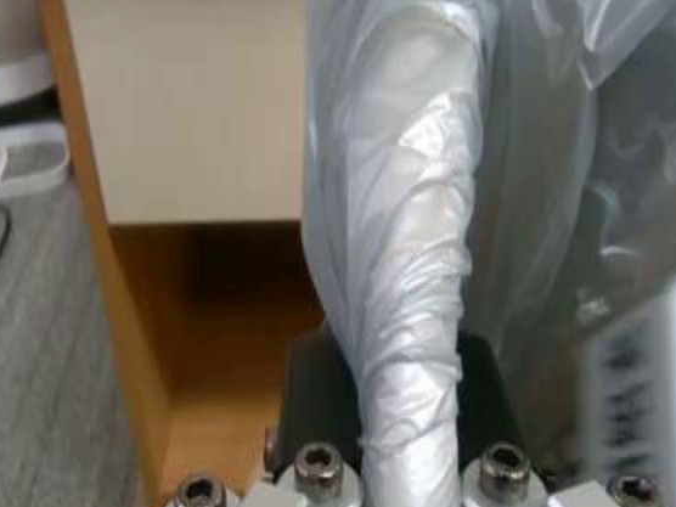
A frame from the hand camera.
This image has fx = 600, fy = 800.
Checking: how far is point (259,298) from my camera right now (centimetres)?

64.3

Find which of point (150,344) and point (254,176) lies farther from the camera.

point (150,344)

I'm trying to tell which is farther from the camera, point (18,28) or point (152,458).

point (18,28)

